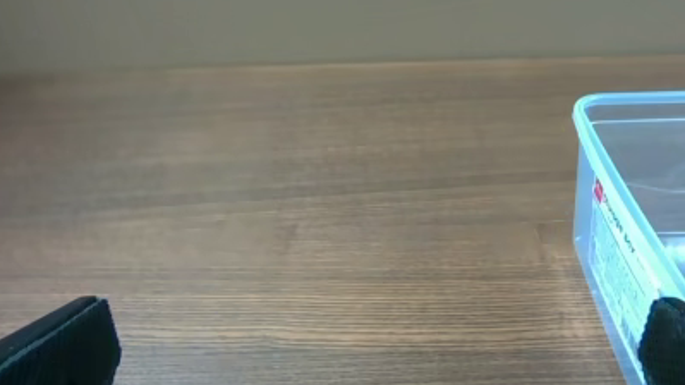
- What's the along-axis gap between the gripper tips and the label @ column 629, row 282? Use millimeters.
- 122 mm.
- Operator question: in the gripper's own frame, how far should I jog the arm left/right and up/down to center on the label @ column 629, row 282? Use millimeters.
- Right: 110 mm, down: 99 mm.
